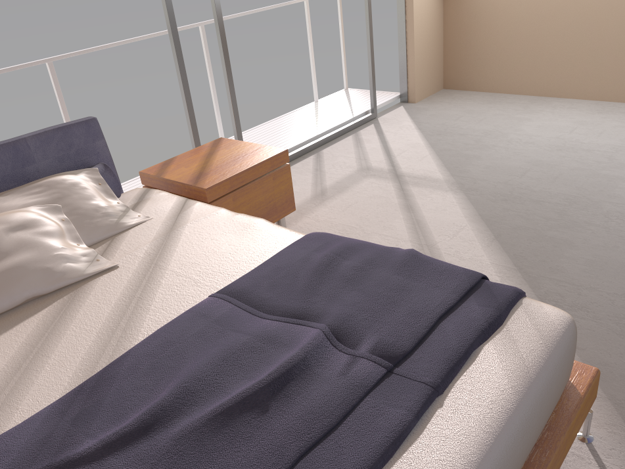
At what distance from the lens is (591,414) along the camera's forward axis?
1.94 meters

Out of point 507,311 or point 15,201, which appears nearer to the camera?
point 507,311

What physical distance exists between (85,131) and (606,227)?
112 inches

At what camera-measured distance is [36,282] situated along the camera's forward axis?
2080 mm

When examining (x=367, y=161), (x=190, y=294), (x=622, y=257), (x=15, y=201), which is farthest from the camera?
(x=367, y=161)

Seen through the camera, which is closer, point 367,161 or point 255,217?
point 255,217

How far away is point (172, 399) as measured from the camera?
1.47 meters

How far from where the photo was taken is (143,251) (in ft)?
7.71

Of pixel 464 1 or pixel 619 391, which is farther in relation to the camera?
pixel 464 1

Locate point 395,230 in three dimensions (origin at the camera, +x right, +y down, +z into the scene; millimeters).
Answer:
(502, -26, 3507)

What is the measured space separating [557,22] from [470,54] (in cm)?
89

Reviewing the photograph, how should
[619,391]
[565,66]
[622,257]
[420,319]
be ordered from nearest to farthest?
[420,319] < [619,391] < [622,257] < [565,66]

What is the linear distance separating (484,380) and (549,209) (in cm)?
233

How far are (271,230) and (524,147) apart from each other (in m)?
2.84

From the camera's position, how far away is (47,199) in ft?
8.10

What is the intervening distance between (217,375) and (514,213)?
2.52 m

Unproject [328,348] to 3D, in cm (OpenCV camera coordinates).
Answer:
(4, 32, 162)

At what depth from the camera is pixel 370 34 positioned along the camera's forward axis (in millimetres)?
5206

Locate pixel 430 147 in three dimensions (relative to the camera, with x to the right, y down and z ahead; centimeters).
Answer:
(95, -70, 471)

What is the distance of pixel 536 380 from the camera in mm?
1508

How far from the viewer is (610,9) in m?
4.97

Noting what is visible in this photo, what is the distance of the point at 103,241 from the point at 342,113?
353 cm

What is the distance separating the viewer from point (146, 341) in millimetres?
1787
